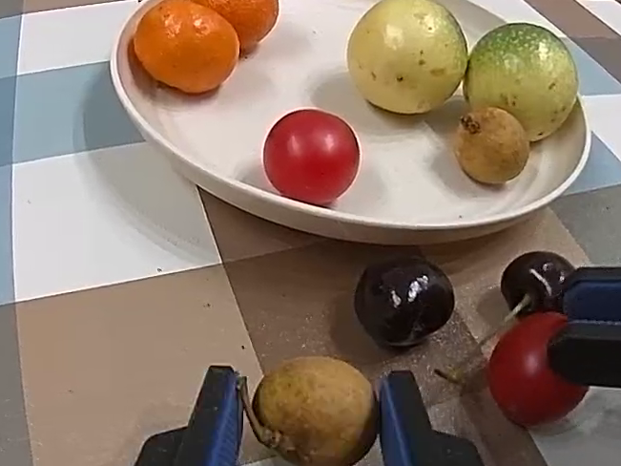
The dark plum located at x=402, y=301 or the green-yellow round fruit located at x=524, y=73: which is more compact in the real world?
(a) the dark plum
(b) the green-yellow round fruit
a
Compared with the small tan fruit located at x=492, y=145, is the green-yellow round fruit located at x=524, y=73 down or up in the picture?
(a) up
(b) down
a
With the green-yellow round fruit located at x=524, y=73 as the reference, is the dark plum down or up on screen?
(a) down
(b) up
a
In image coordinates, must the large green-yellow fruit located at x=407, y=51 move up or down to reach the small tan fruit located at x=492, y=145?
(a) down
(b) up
a
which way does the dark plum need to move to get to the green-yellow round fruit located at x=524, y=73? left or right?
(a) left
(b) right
b
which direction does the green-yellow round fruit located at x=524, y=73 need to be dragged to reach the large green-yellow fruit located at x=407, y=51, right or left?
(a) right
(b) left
b
